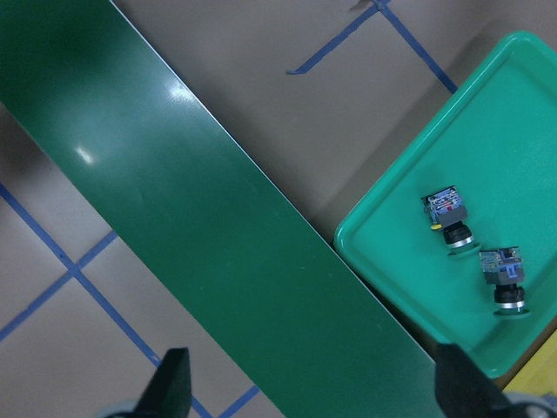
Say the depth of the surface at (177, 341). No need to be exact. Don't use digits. forty-eight centimetres
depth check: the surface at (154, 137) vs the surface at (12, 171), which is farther the surface at (12, 171)
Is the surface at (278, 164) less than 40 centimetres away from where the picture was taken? no
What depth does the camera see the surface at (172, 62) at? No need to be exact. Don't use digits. forty-eight centimetres
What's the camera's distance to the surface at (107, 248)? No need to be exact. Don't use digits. forty-eight centimetres
